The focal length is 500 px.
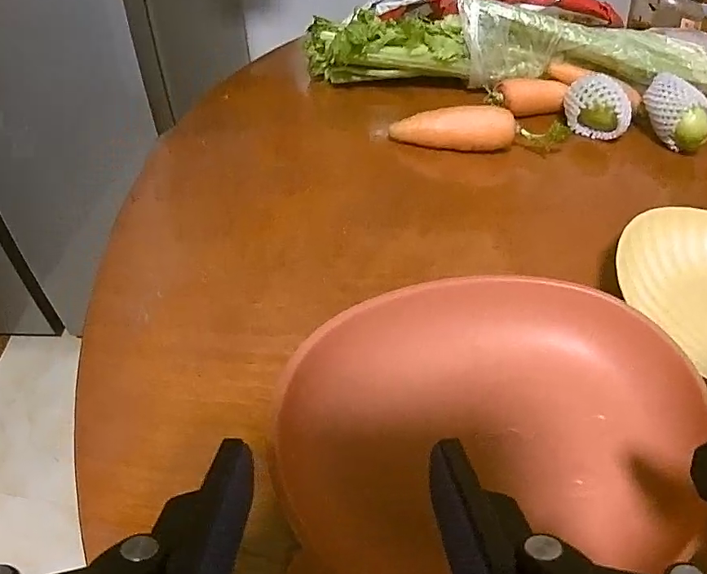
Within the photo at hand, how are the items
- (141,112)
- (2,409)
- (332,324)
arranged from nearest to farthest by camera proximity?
(332,324)
(141,112)
(2,409)

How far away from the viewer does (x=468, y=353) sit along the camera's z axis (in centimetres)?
18.7

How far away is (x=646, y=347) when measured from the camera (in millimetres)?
171

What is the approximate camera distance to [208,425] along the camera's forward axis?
0.194 m

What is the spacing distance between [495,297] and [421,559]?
0.103 meters

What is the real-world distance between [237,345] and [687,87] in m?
0.406

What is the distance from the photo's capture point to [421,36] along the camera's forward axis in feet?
1.289

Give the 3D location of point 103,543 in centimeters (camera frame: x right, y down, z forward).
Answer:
(-9.6, 9.6, 15.5)

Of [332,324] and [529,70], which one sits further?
[529,70]

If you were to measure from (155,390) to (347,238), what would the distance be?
132mm

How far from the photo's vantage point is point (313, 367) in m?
0.164

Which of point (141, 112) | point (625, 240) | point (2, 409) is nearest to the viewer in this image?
point (625, 240)

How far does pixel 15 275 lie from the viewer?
1048mm

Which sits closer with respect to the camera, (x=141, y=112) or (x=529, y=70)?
(x=529, y=70)

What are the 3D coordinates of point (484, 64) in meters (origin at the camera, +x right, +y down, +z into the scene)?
(0.113, -0.194, 0.393)

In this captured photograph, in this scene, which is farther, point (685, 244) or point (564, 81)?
point (564, 81)

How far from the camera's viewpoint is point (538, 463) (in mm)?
159

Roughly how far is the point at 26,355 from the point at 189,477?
1331 millimetres

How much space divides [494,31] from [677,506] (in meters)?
0.382

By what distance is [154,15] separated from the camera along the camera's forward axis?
723mm

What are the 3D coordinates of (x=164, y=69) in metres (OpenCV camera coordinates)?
(-0.333, -0.393, 0.788)

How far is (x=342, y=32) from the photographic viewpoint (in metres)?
0.387

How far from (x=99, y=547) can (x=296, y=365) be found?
0.107m
